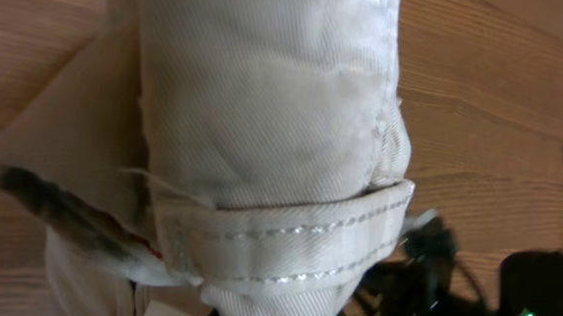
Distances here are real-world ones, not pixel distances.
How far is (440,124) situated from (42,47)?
45.6 cm

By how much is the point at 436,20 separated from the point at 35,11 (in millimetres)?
451

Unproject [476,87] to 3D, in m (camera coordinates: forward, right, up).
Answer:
(0.475, 0.291, 0.105)

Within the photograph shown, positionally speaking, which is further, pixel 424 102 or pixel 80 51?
pixel 424 102

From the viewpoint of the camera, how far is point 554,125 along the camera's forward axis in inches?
22.63

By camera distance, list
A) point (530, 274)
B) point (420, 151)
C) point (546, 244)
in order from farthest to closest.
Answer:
point (546, 244) > point (420, 151) > point (530, 274)

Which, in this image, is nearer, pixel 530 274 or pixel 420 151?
pixel 530 274

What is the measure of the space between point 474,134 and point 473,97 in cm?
5.6

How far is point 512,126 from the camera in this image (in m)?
0.520

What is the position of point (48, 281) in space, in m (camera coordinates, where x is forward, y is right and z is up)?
(0.252, -0.187, -0.099)

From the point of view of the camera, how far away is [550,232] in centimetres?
58.3

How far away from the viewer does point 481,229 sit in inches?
19.43

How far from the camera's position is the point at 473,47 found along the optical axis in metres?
0.470

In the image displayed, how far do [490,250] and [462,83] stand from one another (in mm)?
270

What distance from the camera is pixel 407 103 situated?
41.5 cm

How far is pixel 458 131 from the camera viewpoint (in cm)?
46.2

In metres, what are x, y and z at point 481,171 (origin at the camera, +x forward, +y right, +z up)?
(0.488, 0.308, -0.021)

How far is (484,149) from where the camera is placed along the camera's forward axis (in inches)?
19.30

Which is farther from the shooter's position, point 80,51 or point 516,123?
point 516,123

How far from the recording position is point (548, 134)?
56.8 centimetres

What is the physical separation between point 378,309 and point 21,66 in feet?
1.234

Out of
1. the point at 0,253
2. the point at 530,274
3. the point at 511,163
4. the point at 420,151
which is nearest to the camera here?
the point at 530,274

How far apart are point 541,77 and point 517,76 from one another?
74 millimetres
